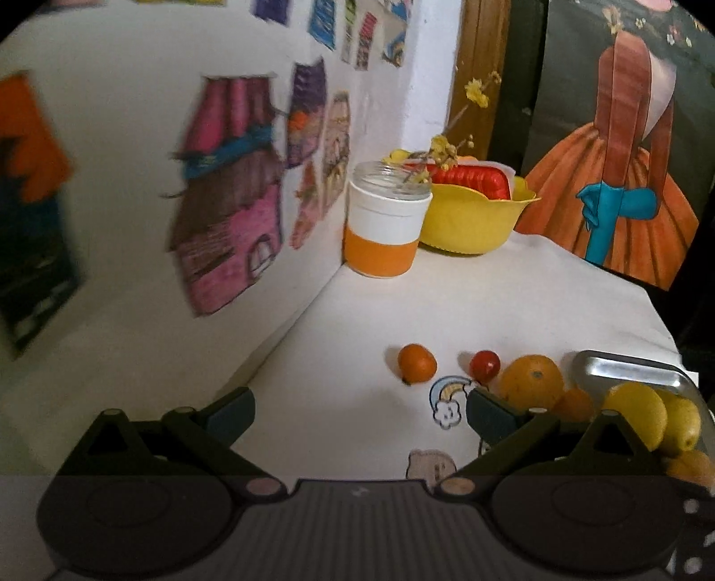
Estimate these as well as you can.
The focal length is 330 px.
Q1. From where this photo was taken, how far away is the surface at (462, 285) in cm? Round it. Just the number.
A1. 36

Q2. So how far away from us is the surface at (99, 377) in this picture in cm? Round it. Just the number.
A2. 9

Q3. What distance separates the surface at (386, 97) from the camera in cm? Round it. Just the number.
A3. 35

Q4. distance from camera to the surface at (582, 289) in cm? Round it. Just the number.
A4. 39

